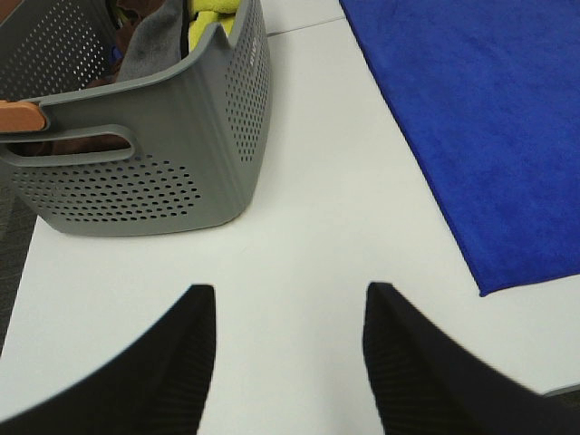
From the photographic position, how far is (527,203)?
42.6 cm

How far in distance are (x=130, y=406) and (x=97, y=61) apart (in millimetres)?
620

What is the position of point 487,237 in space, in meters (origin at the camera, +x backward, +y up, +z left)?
(-0.410, -0.037, -0.181)

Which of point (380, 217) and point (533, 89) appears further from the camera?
point (533, 89)

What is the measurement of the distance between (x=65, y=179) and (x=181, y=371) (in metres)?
0.374

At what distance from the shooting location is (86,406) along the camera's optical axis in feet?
0.216

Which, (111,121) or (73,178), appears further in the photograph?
(73,178)

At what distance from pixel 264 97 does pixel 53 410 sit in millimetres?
498

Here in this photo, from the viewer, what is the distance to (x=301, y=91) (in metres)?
0.602

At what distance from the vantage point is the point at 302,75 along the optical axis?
62.4cm

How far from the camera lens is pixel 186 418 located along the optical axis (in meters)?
0.092

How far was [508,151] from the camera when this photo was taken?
1.544ft

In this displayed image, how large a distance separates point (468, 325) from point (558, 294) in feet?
0.258

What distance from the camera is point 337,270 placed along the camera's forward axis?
1.369 feet

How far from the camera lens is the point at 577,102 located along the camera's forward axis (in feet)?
1.636

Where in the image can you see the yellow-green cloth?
(213, 17)

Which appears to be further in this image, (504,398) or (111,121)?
(111,121)

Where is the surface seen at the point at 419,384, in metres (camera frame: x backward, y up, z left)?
(-0.080, -0.033, -0.023)
